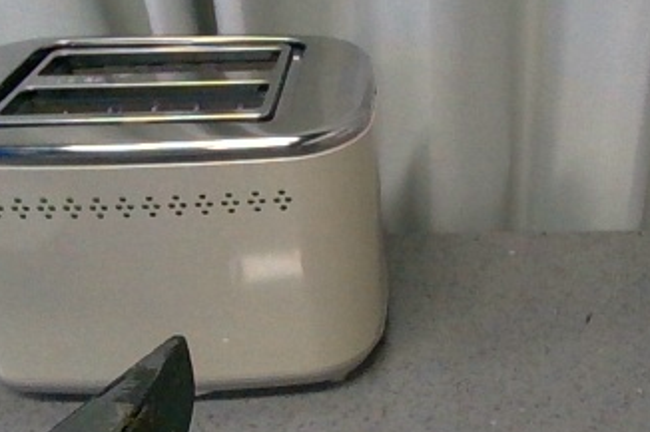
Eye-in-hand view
Question: How far to the left or right of where the gripper is pointing is the toaster at pixel 124,192 in centimetres?
Answer: Left: 16.7 centimetres

Question: Question for the scene: gripper goes 40 centimetres ahead in its facing direction — is the toaster at pixel 124,192 still beyond it?
Answer: No

